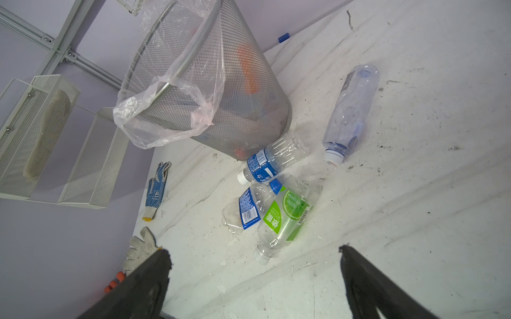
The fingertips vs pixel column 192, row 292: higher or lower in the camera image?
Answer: higher
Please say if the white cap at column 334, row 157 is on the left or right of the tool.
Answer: right
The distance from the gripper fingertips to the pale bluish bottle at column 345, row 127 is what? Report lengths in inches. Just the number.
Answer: 11.6
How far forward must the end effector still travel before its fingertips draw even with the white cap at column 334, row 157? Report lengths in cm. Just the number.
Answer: 21.7
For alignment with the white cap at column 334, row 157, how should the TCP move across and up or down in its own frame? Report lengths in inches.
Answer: 5.8 right, 2.4 down
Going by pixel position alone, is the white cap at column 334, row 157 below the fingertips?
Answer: no
